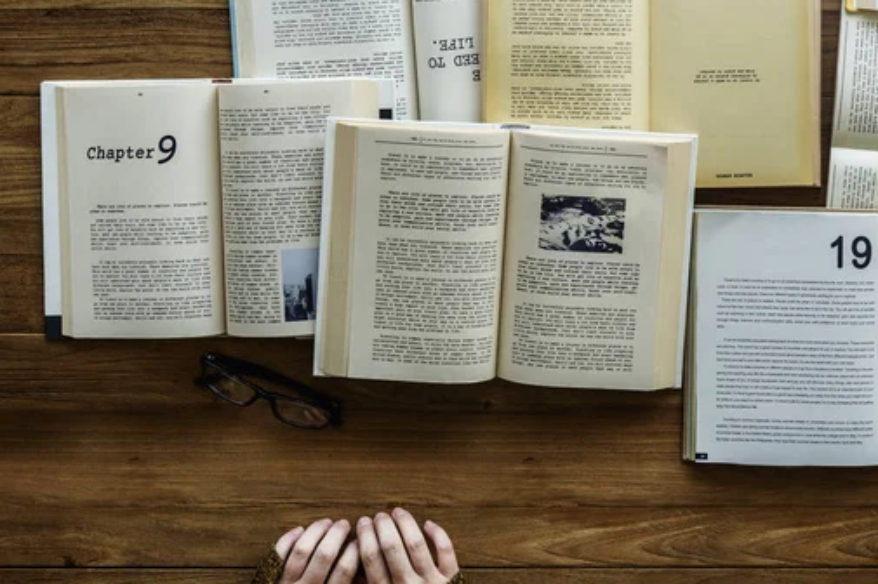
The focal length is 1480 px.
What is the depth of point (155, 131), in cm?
125.5
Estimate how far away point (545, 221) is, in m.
1.256
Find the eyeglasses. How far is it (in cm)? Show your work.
Location: (249, 391)
Opposite edges: (200, 364), (339, 419)
Size in the image = √((339 - 200)² + (419 - 364)²) = 149 px
True size ≈ 13.0 cm
Distance = focal length · true size / size in the image = 1480 · 13.0 / 149 = 129.1 cm
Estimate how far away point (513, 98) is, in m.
1.263
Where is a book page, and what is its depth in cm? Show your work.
Location: (583, 259)
Opposite edges: (576, 386), (590, 138)
Size in the image = √((590 - 576)² + (386 - 138)²) = 248 px
True size ≈ 21.2 cm
Distance = focal length · true size / size in the image = 1480 · 21.2 / 248 = 126.5 cm
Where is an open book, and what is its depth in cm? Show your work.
Location: (503, 256)
Opposite edges: (322, 252), (687, 259)
Size in the image = √((687 - 322)² + (259 - 252)²) = 365 px
True size ≈ 31.0 cm
Distance = focal length · true size / size in the image = 1480 · 31.0 / 365 = 125.7 cm
